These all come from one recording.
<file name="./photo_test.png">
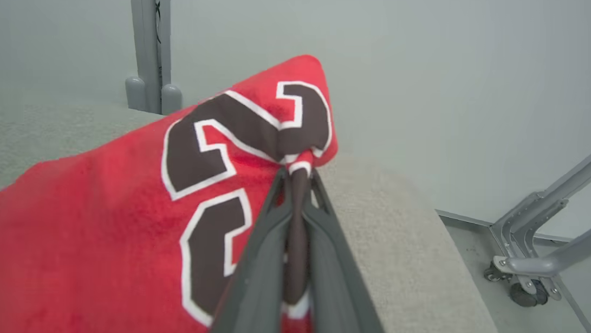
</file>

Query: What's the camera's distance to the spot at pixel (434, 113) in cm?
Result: 56.1
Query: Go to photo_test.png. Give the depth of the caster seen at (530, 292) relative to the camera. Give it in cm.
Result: 65.9
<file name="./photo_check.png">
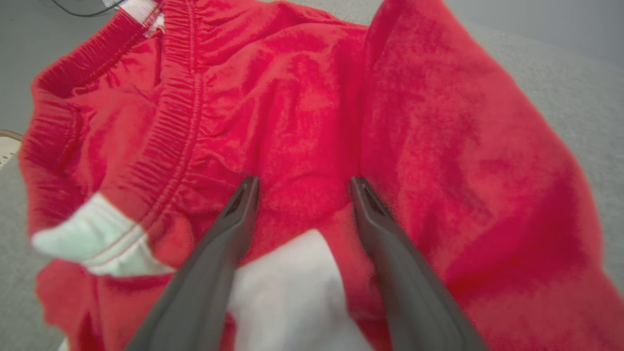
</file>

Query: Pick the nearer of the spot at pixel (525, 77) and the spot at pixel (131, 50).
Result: spot at pixel (525, 77)
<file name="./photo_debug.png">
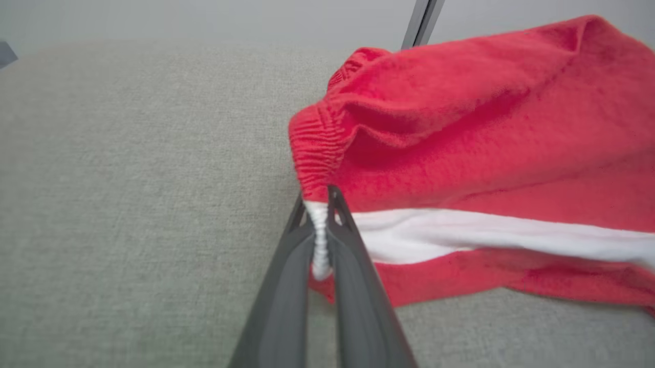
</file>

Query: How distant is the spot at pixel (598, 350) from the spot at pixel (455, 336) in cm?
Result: 8.1
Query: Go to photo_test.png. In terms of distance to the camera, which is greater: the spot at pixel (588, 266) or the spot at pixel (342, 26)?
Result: spot at pixel (588, 266)
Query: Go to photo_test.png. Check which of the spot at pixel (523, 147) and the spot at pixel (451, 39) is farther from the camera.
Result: spot at pixel (523, 147)
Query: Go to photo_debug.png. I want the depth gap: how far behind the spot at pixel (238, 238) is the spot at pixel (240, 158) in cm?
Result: 3.6
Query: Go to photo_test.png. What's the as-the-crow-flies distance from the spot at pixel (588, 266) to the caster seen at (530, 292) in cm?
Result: 16.1
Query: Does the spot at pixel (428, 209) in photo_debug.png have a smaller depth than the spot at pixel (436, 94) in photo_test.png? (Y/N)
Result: Y
